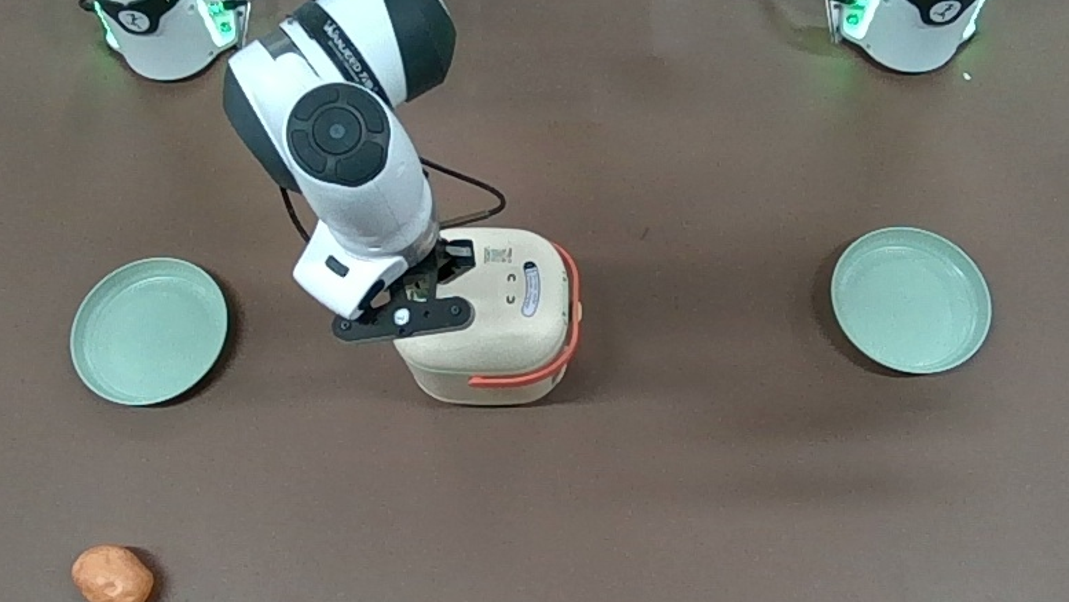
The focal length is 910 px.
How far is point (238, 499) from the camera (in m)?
1.08
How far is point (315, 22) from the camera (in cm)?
64.3
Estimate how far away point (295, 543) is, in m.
1.07
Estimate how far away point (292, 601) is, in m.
1.04
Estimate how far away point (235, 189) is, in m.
1.23
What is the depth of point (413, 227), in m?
0.70
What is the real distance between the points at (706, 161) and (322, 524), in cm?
68.8
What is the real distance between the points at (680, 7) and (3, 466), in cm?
109.3
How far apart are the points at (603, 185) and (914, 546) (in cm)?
59.3
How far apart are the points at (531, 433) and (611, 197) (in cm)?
34.3
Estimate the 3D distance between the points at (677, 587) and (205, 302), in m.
0.69
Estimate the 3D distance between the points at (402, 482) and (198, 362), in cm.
30.2
